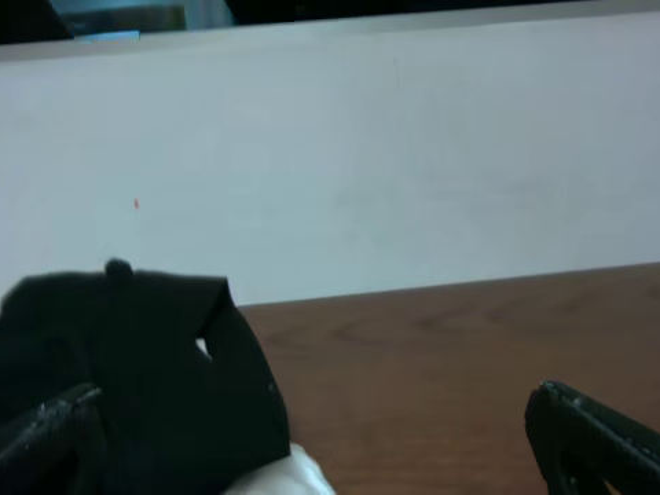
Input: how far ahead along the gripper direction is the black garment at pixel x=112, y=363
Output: 11.6 cm.
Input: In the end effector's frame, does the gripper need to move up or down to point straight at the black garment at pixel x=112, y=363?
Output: It's down.
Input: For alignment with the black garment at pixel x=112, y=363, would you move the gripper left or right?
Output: Left, that's it.
